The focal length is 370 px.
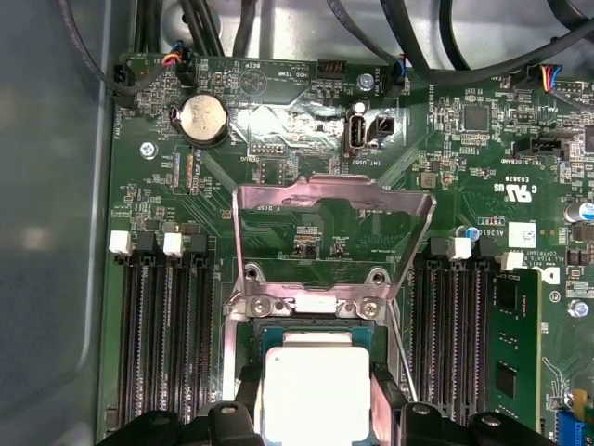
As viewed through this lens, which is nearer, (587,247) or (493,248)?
(493,248)

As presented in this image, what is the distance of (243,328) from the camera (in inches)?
6.19

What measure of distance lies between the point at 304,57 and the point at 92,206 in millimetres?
119

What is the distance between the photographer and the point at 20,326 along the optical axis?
0.11 metres

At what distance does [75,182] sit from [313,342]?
0.11 metres

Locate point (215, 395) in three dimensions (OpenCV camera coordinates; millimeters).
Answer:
(-34, 72, 156)

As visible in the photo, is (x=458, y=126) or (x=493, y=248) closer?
(x=493, y=248)

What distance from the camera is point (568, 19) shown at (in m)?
0.16

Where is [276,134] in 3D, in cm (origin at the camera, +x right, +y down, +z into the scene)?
(-0.8, -4.1, 16.3)

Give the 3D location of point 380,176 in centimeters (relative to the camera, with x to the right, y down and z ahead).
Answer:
(3.8, -2.3, 16.5)

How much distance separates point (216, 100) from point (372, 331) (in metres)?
0.12

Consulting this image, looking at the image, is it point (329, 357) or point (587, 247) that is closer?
point (329, 357)

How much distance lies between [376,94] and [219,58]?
72 mm

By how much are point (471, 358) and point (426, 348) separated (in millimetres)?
20

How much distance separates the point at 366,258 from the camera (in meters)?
0.16

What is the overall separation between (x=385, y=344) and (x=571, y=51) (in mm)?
172

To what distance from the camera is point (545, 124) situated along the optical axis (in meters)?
0.17

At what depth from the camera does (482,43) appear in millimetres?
183

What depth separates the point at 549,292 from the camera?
0.545 feet

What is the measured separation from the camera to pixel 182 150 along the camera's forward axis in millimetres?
161

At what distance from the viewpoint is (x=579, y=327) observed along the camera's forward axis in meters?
0.17
